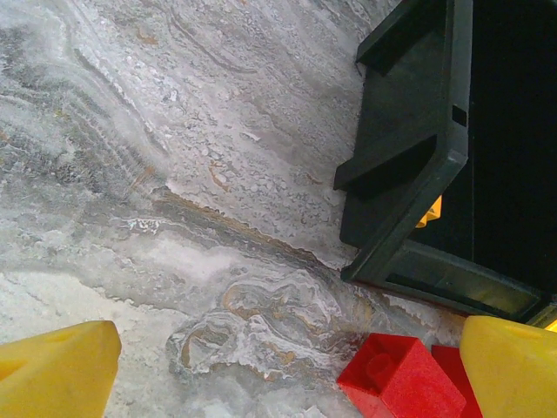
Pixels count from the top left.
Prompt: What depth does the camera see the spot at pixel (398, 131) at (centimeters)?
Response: Roughly 14.3 centimeters.

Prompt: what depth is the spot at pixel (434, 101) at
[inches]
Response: Estimated at 5.4 inches.

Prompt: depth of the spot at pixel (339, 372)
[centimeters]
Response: I'd say 16.3 centimeters.

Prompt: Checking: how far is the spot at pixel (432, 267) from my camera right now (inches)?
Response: Maybe 5.8 inches.

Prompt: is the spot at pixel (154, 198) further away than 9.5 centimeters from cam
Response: yes

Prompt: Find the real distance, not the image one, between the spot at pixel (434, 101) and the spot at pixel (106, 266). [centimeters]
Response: Roughly 14.6 centimeters.

